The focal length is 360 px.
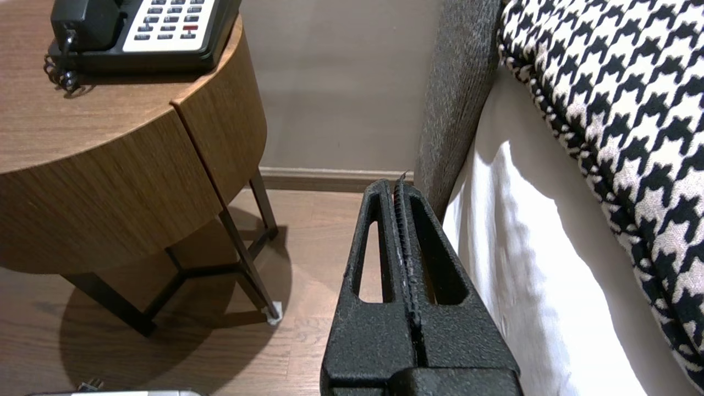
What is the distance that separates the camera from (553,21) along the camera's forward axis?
0.270 meters

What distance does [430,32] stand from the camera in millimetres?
632

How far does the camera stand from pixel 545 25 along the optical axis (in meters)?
0.276

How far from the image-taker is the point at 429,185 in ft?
1.860

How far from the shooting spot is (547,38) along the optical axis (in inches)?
10.69

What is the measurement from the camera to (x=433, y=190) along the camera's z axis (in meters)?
0.559

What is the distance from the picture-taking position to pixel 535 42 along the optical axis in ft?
0.926
